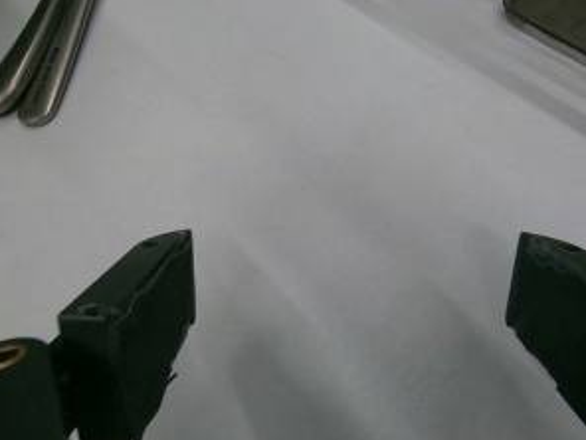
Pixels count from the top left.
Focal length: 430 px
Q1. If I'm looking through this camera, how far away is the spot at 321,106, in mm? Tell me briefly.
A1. The spot at 321,106 has a depth from the camera of 154 millimetres.

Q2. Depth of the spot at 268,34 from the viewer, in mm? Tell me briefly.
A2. The camera is separated from the spot at 268,34 by 177 millimetres.

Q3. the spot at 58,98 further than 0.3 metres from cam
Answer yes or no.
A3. no

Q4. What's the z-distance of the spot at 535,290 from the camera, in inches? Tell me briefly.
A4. From the viewpoint of this photo, the spot at 535,290 is 3 inches away.

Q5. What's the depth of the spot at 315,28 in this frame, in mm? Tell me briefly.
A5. The z-distance from the camera to the spot at 315,28 is 177 millimetres.

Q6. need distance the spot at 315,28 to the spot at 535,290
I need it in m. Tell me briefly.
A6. The spot at 315,28 and the spot at 535,290 are 0.14 metres apart.

